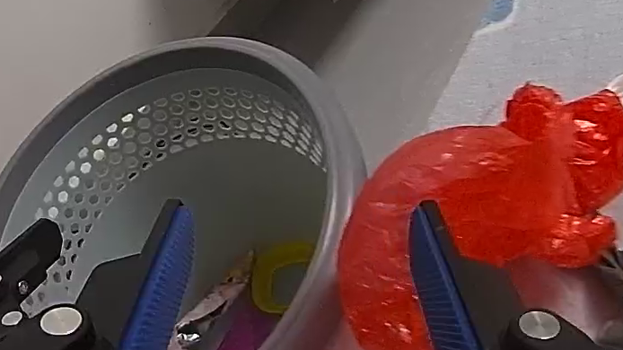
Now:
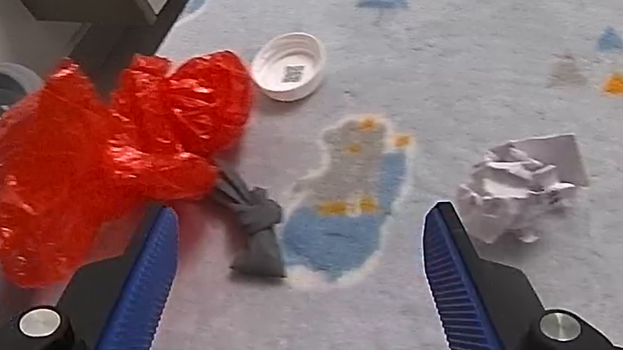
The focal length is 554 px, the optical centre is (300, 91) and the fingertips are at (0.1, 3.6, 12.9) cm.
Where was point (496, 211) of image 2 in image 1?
out of view
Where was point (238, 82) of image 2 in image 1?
out of view
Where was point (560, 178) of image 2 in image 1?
out of view
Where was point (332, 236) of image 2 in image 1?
out of view
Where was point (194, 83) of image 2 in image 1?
[590, 125]
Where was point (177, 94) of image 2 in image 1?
[574, 137]
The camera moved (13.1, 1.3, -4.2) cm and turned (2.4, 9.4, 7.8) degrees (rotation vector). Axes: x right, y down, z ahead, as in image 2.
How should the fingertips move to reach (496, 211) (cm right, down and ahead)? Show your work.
Same point in image 1: out of view, so can't triangulate
Estimated depth ≈ 19.4 cm
Right of the camera ≈ 7.3 cm
Down from the camera ≈ 4.5 cm
Offset = (right, down, depth) − fingertips = (7.3, 4.5, 19.4) − (0.1, 3.6, 12.9) = (7.2, 0.9, 6.5) cm
Would closing now pinch that exact spot? no
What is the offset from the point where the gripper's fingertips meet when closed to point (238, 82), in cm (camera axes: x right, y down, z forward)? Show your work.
Same point in image 1: out of view, so can't triangulate
Estimated depth ≈ 25.8 cm
Right of the camera = (x − centre x) × depth ÷ focal length = (238 − 300) × 25.8 ÷ 554 = -2.9 cm
Down from the camera = (y − centre y) × depth ÷ focal length = (82 − 91) × 25.8 ÷ 554 = -0.4 cm
Offset = (right, down, depth) − fingertips = (-2.9, -0.4, 25.8) − (0.1, 3.6, 12.9) = (-3.0, -4.0, 12.9) cm
Would closing now pinch that exact spot? no
